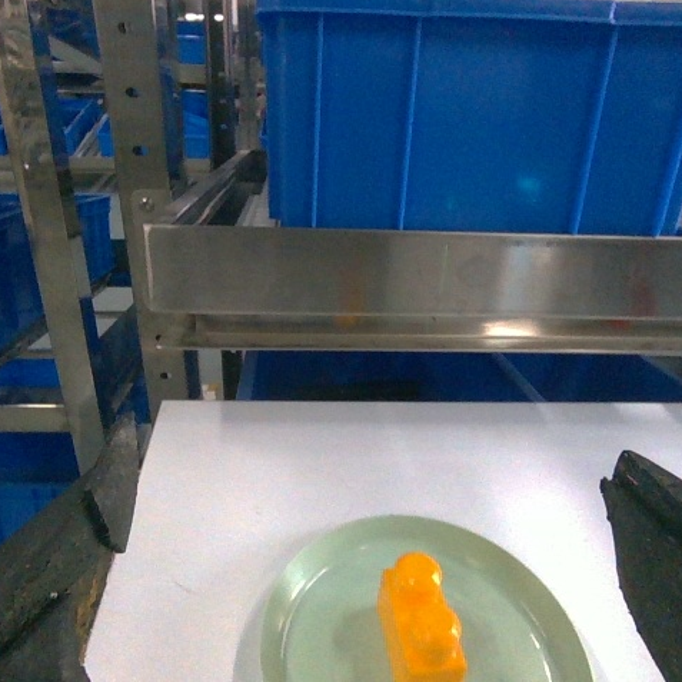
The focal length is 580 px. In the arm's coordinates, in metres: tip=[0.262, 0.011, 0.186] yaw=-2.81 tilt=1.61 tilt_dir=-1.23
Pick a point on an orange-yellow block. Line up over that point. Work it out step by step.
Orange-yellow block: at (422, 628)
Spot straight below the gripper: below the image
Error right in the image ≈ 0.050 m
Error up in the image ≈ 0.116 m
Image right, in the arm's axes = (cos(yaw), sin(yaw)) = (cos(-2.81), sin(-2.81)) = (-0.946, -0.326)
Image up, in the arm's axes = (-sin(yaw), cos(yaw)) = (0.326, -0.946)
Move = error right × image right + error up × image up = 0.050 × (-0.946, -0.326) + 0.116 × (0.326, -0.946) = (-0.009, -0.126) m
New position = tip + move = (0.262, 0.011) + (-0.009, -0.126) = (0.253, -0.115) m
Length of the move = √((-0.009)² + (-0.126)²) = 0.126 m
Lined up before moving (within 0.02 m)? 0.126 ≥ 0.02, so no
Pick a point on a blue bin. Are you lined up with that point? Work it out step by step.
Blue bin: at (466, 113)
Spot straight below the gripper: below the image
Error right in the image ≈ 0.099 m
Error up in the image ≈ 0.365 m
Image right, in the arm's axes = (cos(yaw), sin(yaw)) = (cos(-2.81), sin(-2.81)) = (-0.946, -0.326)
Image up, in the arm's axes = (-sin(yaw), cos(yaw)) = (0.326, -0.946)
Move = error right × image right + error up × image up = 0.099 × (-0.946, -0.326) + 0.365 × (0.326, -0.946) = (0.025, -0.378) m
New position = tip + move = (0.262, 0.011) + (0.025, -0.378) = (0.287, -0.367) m
Length of the move = √(0.025² + (-0.378)²) = 0.379 m
Lined up (within 0.02 m)? 0.379 ≥ 0.02, so no
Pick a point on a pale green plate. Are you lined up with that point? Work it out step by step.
Pale green plate: at (320, 635)
Spot straight below the gripper: below the image
Error right in the image ≈ -0.001 m
Error up in the image ≈ 0.143 m
Image right, in the arm's axes = (cos(yaw), sin(yaw)) = (cos(-2.81), sin(-2.81)) = (-0.946, -0.326)
Image up, in the arm's axes = (-sin(yaw), cos(yaw)) = (0.326, -0.946)
Move = error right × image right + error up × image up = -0.001 × (-0.946, -0.326) + 0.143 × (0.326, -0.946) = (0.048, -0.135) m
New position = tip + move = (0.262, 0.011) + (0.048, -0.135) = (0.310, -0.124) m
Length of the move = √(0.048² + (-0.135)²) = 0.143 m
Lined up (within 0.02 m)? 0.143 ≥ 0.02, so no
